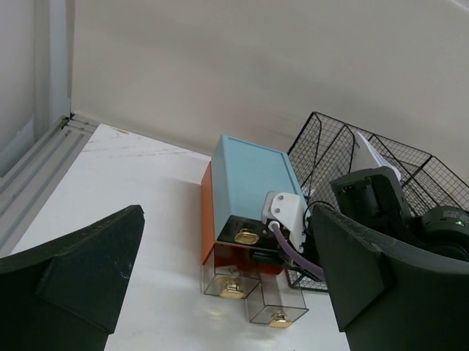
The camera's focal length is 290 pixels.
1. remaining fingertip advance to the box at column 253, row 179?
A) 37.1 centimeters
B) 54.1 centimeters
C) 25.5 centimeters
C) 25.5 centimeters
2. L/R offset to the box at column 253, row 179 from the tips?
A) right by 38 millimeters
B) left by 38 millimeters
A) right by 38 millimeters
